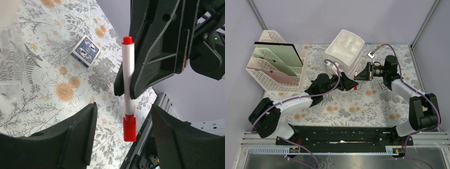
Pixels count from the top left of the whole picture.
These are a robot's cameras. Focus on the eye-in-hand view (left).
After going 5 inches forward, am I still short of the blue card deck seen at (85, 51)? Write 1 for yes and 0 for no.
1
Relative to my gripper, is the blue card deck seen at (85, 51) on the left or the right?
left
